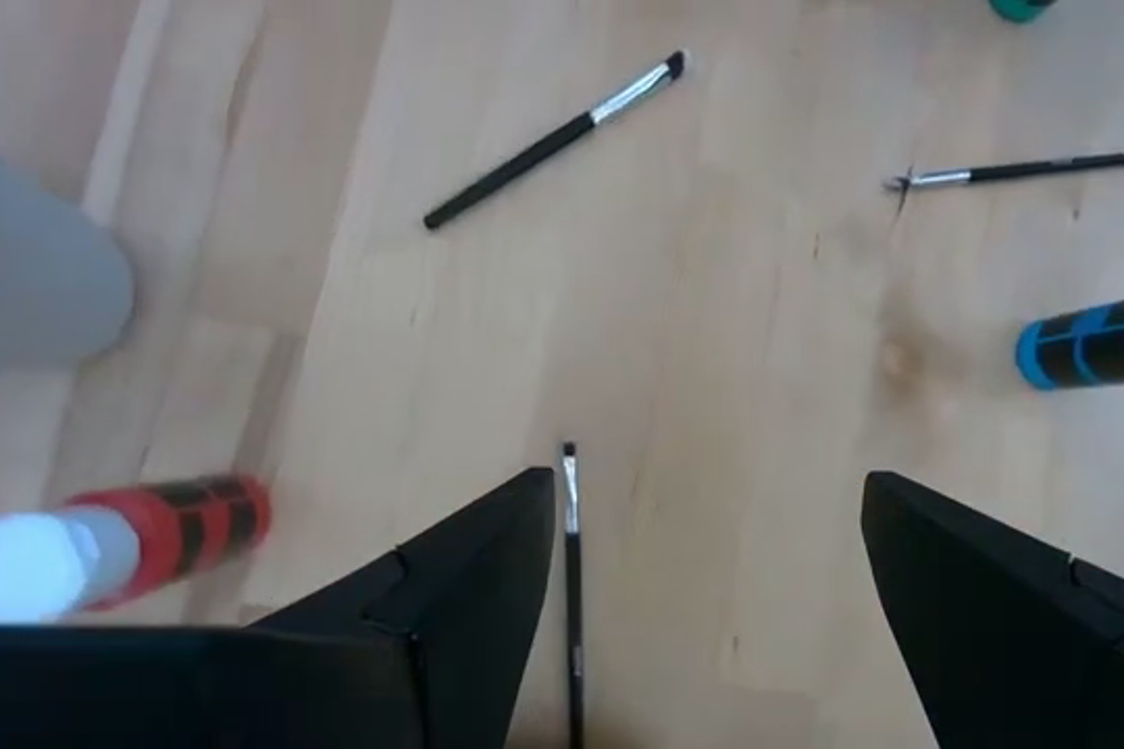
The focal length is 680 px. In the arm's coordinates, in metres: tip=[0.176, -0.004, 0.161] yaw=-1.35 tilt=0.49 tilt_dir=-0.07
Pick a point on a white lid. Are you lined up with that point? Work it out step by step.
White lid: at (53, 558)
Spot straight below the gripper: (608, 478)
Gap right in the picture ≈ -0.145 m
Gap up in the picture ≈ -0.017 m
Picture right, in the arm's axes = (cos(yaw), sin(yaw)) = (cos(-1.35), sin(-1.35)) = (0.219, -0.976)
Picture up, in the arm's axes = (-sin(yaw), cos(yaw)) = (0.976, 0.219)
Move = gap right * picture right + gap up * picture up = -0.145 * (0.219, -0.976) + (-0.017) * (0.976, 0.219) = (-0.048, 0.138) m
Target = tip + move = (0.176, -0.004) + (-0.048, 0.138) = (0.128, 0.134) m
Distance to move = sqrt((-0.048)^2 + 0.138^2) = 0.146 m
Lined up (within 0.02 m)? 0.146 >= 0.02, so no
